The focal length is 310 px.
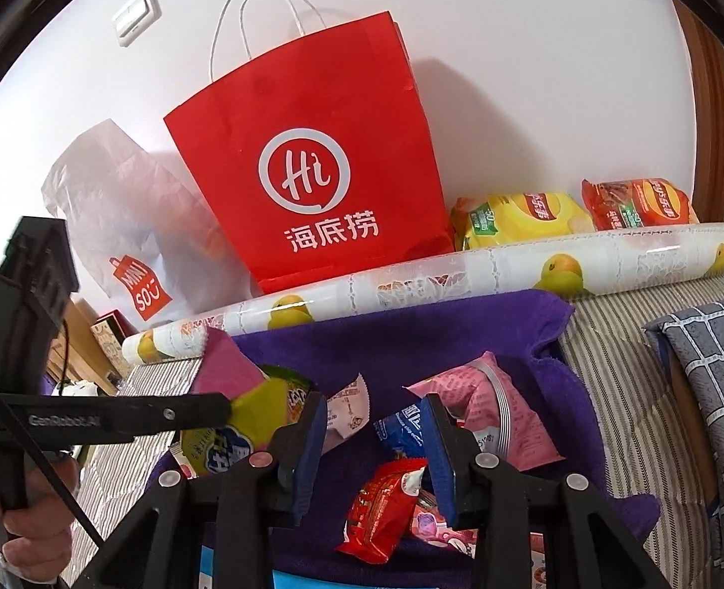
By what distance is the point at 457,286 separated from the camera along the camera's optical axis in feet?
0.81

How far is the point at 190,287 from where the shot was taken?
333 millimetres

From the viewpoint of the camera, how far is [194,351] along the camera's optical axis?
13.20 inches

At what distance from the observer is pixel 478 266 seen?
243 millimetres

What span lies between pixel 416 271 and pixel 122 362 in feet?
2.73

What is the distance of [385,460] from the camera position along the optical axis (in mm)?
190

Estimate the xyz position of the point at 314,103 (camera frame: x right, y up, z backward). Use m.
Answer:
(-0.039, 0.155, -0.213)

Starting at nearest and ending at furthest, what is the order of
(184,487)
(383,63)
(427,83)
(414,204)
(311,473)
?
(184,487) < (311,473) < (383,63) < (414,204) < (427,83)

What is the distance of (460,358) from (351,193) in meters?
0.17

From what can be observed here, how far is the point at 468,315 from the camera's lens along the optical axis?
241mm

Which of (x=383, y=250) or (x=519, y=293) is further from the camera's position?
(x=383, y=250)

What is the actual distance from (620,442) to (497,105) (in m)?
0.37

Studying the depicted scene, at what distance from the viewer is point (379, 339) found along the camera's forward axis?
0.866 feet

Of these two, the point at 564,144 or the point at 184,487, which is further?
the point at 564,144

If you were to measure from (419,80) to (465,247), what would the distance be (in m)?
0.21

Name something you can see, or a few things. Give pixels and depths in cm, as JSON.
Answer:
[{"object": "white plastic bag", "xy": [127, 216], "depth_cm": 26.2}, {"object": "purple cloth", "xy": [417, 341], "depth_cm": 25.3}, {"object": "small white sachet", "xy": [347, 412], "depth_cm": 21.2}, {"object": "pink packet", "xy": [493, 417], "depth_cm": 14.8}, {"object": "red paper bag", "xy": [312, 181], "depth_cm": 26.1}, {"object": "red snack packet", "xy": [385, 510], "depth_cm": 13.6}]

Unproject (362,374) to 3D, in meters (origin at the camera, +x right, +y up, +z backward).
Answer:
(0.000, -0.068, -0.257)

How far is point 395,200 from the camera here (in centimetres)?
26.4
